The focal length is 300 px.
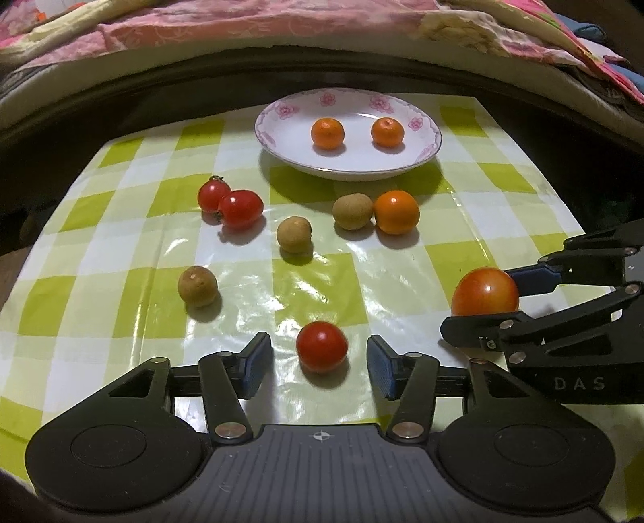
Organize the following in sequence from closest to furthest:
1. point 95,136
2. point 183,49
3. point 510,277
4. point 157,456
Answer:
point 157,456 < point 510,277 < point 183,49 < point 95,136

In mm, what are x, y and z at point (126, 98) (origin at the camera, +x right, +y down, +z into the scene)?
(-265, -235, 294)

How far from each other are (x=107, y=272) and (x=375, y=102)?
32.7cm

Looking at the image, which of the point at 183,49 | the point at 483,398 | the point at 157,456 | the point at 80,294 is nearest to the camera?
the point at 157,456

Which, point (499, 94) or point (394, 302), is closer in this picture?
point (394, 302)

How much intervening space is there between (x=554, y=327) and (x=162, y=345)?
0.663 ft

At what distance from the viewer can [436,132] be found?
0.257 metres

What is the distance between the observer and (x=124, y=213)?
229mm

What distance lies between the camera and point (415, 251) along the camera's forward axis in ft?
0.695

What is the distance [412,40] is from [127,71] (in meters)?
0.369

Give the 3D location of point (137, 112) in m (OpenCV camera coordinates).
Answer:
(-0.251, -0.218, 0.312)

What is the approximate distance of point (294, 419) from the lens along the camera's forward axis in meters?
0.142

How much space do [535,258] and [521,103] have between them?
1.009 ft

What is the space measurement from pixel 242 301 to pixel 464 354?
141mm

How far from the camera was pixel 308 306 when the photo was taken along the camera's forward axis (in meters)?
0.183

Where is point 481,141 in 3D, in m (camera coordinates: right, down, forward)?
(0.201, -0.165, 0.315)

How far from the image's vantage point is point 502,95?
1.083ft

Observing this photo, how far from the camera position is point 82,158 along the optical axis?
0.339 metres

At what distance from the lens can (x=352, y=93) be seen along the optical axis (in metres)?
0.315

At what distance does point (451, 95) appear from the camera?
1.089 ft

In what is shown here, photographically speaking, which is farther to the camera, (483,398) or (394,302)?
(394,302)

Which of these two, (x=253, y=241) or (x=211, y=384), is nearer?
(x=211, y=384)

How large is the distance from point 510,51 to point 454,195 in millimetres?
262
